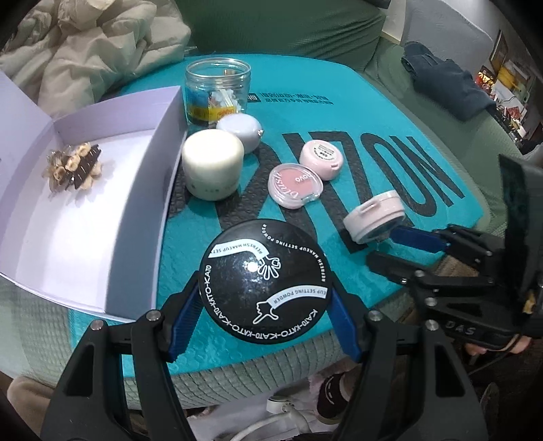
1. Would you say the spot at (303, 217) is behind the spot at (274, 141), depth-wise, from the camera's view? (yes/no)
no
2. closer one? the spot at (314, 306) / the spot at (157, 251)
the spot at (314, 306)
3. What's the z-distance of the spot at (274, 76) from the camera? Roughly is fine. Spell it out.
three hundred sixty-seven millimetres
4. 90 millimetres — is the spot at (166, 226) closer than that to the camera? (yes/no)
no
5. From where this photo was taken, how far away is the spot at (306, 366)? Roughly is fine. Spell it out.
one hundred forty-five millimetres
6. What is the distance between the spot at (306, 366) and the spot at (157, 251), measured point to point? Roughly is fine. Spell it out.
one hundred fifty-seven millimetres
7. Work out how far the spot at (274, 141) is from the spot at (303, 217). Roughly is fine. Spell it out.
one hundred ten millimetres
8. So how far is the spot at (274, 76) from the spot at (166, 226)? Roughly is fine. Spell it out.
three hundred eighty-two millimetres
